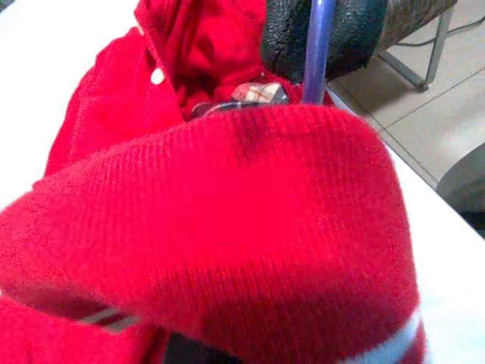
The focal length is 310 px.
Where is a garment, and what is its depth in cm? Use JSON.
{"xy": [245, 231], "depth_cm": 5.5}
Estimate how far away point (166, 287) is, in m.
0.053
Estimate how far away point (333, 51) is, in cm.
7.4
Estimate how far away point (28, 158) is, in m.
0.332
